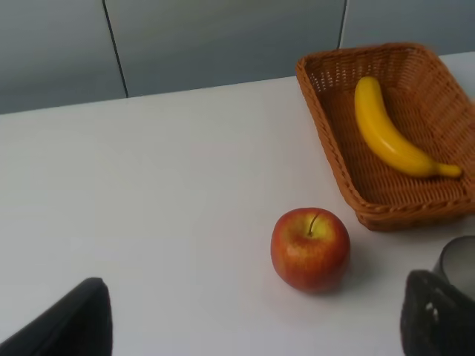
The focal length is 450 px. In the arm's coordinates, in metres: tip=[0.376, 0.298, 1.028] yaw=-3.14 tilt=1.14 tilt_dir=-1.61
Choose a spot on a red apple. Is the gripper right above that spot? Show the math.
Red apple: at (310, 248)
Where the gripper would land: below the picture
Offset right in the picture ≈ 0.082 m
Offset up in the picture ≈ 0.172 m
Picture right, in the arm's axes = (cos(yaw), sin(yaw)) = (cos(-3.14), sin(-3.14)) = (-1.000, -0.002)
Picture up, in the arm's axes = (-sin(yaw), cos(yaw)) = (0.002, -1.000)
Move = offset right * picture right + offset up * picture up = 0.082 * (-1.000, -0.002) + 0.172 * (0.002, -1.000) = (-0.082, -0.172) m
Target = tip + move = (0.376, 0.298) + (-0.082, -0.172) = (0.294, 0.126) m
Length of the move = sqrt((-0.082)^2 + (-0.172)^2) = 0.191 m
Lined up (within 0.02 m)? 0.191 >= 0.02, so no
